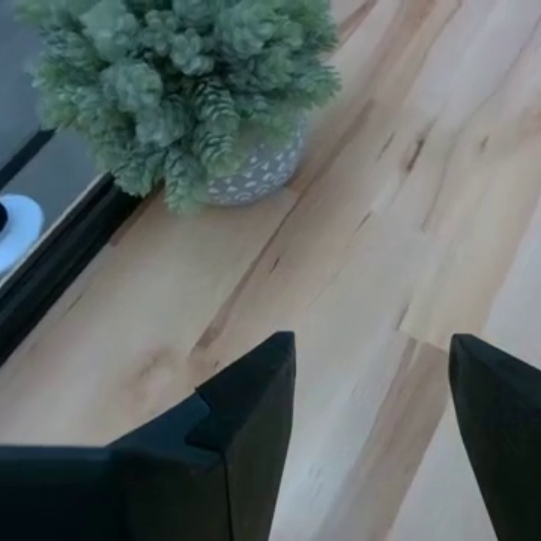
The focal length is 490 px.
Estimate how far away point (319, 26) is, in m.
0.24
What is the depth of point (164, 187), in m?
0.33
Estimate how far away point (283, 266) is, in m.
0.28
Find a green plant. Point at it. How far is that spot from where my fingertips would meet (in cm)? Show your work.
Where the fingertips would meet: pixel (377, 360), depth ≈ 11.0 cm
Green plant: pixel (175, 77), depth ≈ 22.8 cm
Ahead = object depth − fingertip depth = 22.8 − 11.0 = 11.8 cm
Right of the fingertips ≈ -8.4 cm
Down from the fingertips ≈ -11.2 cm
Straight-line distance = √(ahead² + right² + down²) = √(11.8² + (-8.4)² + (-11.2)²) = 18.3 cm
